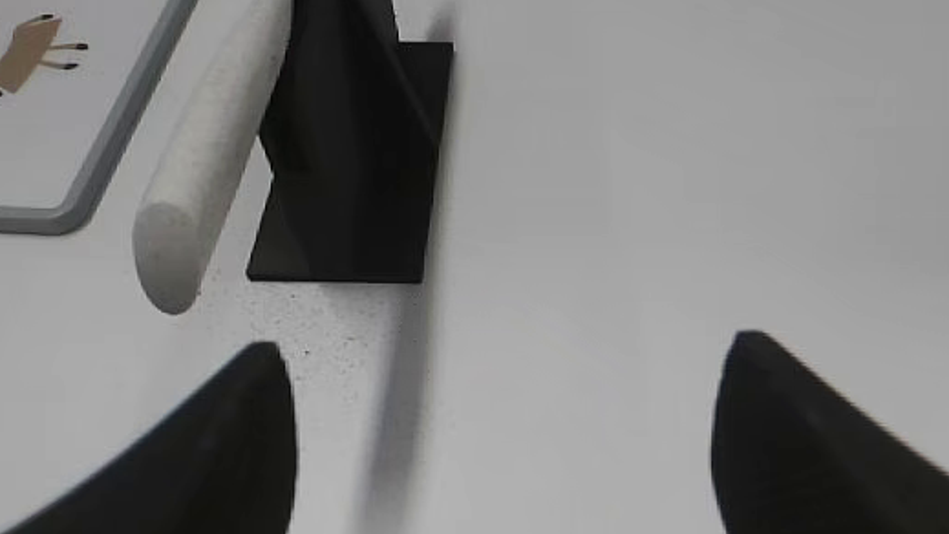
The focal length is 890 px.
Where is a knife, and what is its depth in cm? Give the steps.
Position in the image: (222, 128)
Endpoints: (208, 66), (271, 91)
Size in the image = √((271 − 208)² + (91 − 66)²) = 68 px
Real size ≈ 2.0 cm
Depth = focal length × real size ÷ size in the image = 890 × 2.0 ÷ 68 = 26.2 cm
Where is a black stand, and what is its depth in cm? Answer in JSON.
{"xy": [361, 92], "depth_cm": 39.0}
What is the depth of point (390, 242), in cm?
40.2
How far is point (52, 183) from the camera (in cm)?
43.0
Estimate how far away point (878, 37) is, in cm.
47.8
